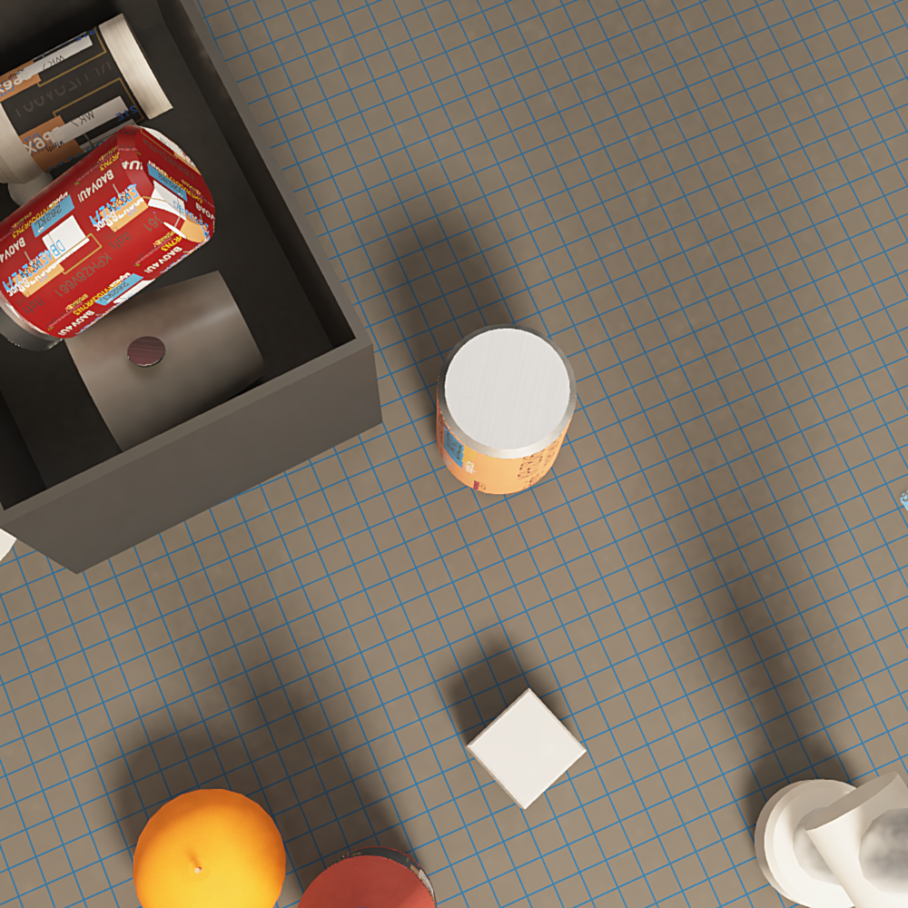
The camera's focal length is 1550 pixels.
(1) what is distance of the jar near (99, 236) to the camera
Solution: roughly 77.1 centimetres
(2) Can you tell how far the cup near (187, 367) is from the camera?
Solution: roughly 85.1 centimetres
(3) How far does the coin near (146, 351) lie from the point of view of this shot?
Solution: roughly 83.8 centimetres
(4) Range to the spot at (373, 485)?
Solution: roughly 92.1 centimetres
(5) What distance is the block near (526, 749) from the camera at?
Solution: roughly 84.5 centimetres
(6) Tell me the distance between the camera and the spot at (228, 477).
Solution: roughly 86.9 centimetres
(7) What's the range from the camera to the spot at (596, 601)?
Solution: roughly 90.9 centimetres
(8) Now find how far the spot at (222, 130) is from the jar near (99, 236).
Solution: roughly 19.8 centimetres
